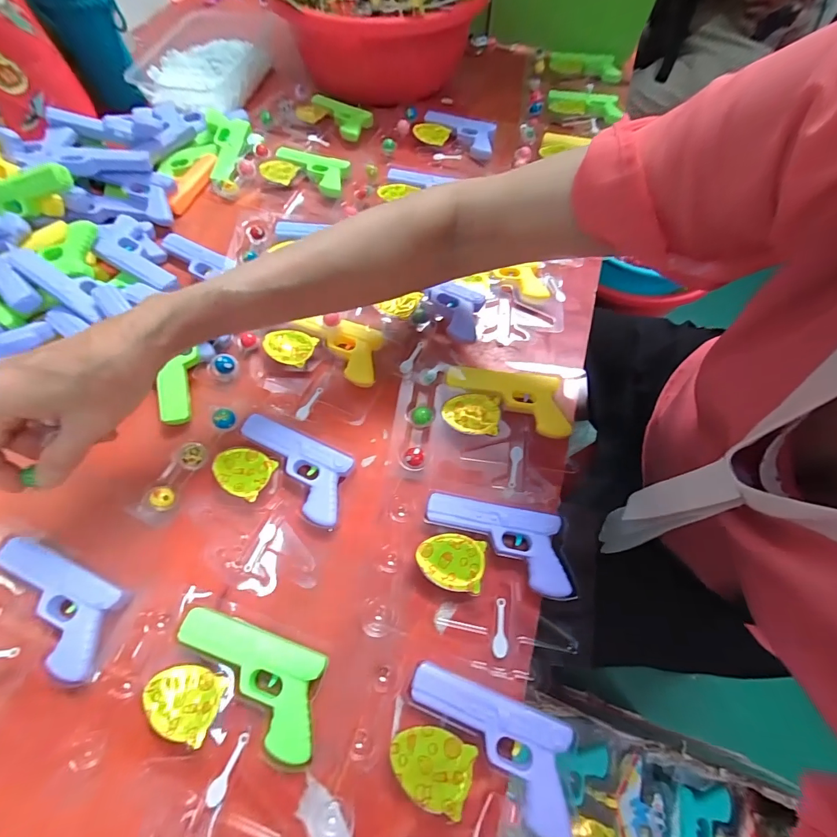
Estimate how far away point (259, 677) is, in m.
0.268
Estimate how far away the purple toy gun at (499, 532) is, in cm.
31.4
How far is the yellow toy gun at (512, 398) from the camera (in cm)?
36.9
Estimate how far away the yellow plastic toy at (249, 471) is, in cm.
33.6
